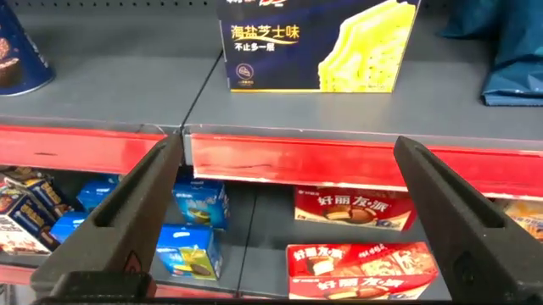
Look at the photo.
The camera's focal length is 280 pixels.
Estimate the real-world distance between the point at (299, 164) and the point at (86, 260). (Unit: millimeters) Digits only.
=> 195
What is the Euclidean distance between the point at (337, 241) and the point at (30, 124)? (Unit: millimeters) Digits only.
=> 535
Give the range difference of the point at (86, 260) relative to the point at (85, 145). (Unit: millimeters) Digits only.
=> -192
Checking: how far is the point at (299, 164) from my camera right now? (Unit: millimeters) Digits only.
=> 247
